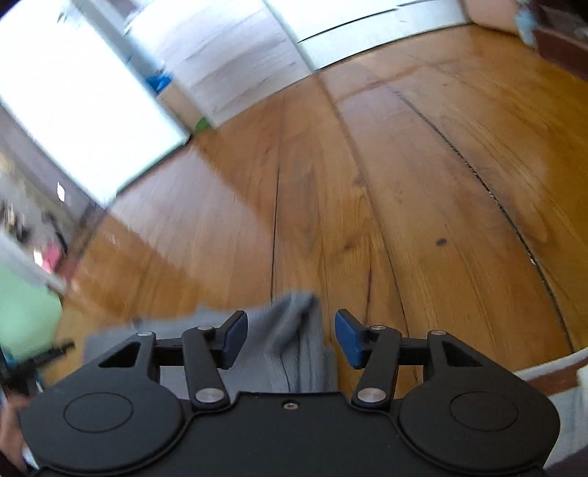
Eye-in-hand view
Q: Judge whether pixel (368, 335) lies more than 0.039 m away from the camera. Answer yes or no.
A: yes
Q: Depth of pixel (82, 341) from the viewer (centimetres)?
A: 54 cm
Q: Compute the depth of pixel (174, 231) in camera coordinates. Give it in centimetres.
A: 56 cm
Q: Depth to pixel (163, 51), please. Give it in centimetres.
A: 73 cm
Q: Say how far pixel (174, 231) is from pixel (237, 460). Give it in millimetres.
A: 583 mm
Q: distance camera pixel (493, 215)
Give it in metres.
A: 0.21 m
